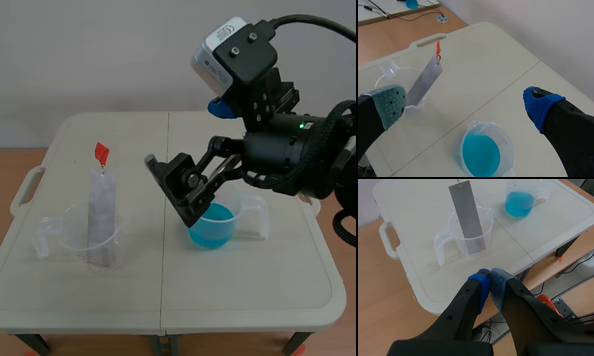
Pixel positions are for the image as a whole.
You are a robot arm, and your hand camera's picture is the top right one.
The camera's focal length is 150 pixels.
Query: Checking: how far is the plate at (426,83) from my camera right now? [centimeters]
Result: 26.9
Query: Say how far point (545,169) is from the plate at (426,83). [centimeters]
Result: 30.8
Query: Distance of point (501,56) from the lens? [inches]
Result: 18.9
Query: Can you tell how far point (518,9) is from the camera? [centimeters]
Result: 61.5
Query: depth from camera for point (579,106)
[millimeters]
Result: 428
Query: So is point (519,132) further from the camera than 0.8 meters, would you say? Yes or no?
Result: no
